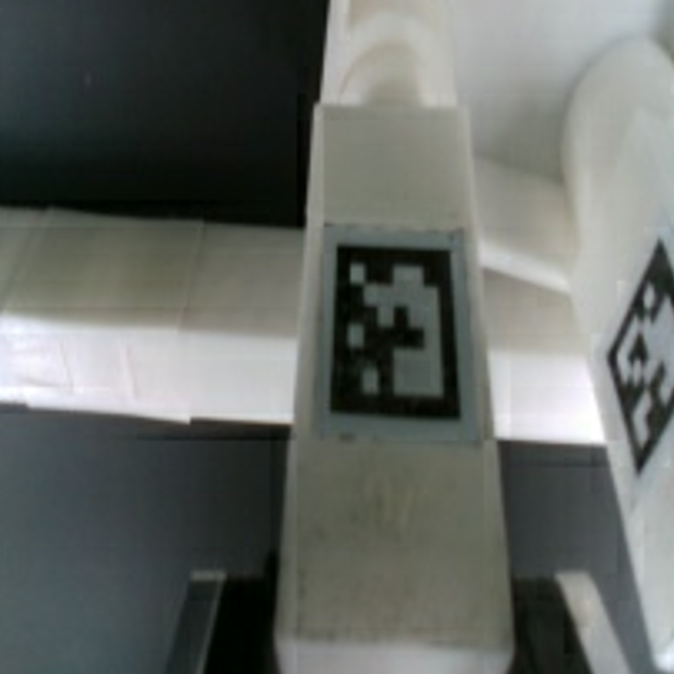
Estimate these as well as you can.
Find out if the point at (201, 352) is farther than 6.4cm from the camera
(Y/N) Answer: Y
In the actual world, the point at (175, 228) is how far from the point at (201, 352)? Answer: About 3cm, straight-line.
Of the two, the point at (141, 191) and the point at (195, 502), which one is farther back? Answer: That's the point at (195, 502).
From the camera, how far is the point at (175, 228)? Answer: Somewhere near 17cm.
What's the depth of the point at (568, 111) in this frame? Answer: Estimated at 15cm.
